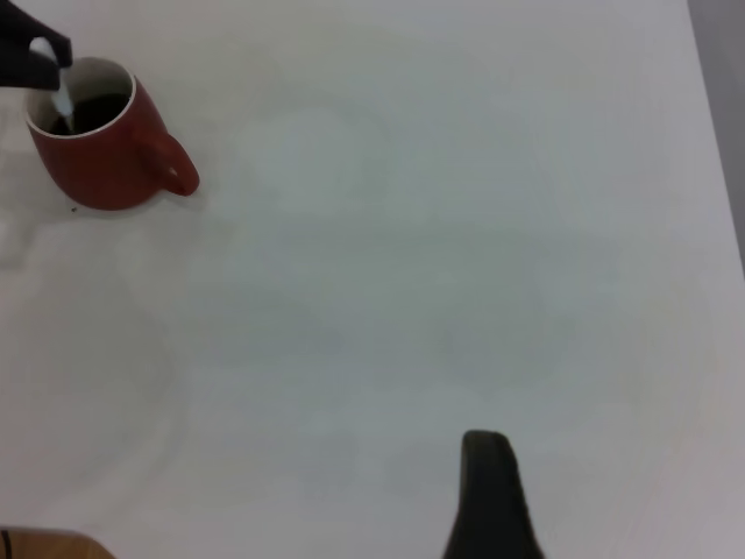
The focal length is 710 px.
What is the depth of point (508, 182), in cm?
59.0
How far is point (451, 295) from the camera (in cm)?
53.8
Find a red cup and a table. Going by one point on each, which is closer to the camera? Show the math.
Red cup: pixel (98, 144), depth ~ 50.9 cm
Table: pixel (442, 233), depth ~ 56.5 cm
Depths: 50.9 < 56.5
Closer: red cup
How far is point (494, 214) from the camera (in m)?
0.57
